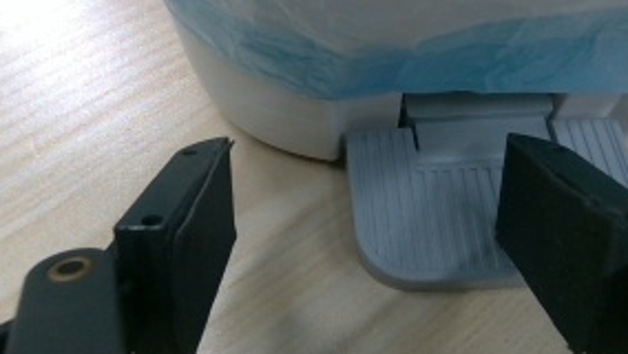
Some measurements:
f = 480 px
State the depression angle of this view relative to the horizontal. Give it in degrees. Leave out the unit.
57
